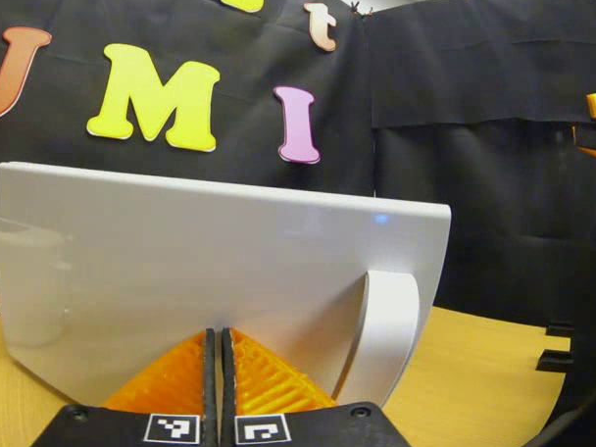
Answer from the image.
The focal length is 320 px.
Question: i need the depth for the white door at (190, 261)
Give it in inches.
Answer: 5.7

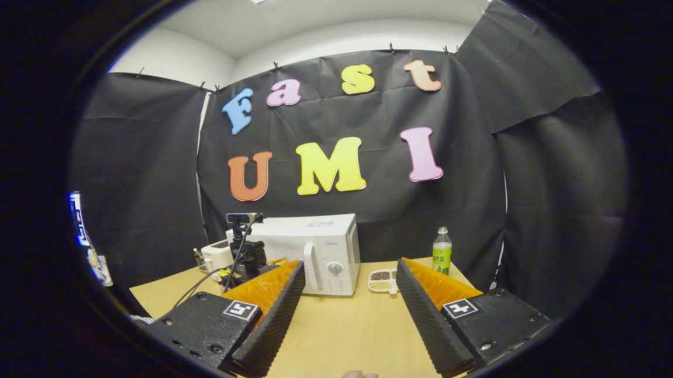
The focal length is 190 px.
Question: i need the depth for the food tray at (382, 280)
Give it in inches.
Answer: 22.1

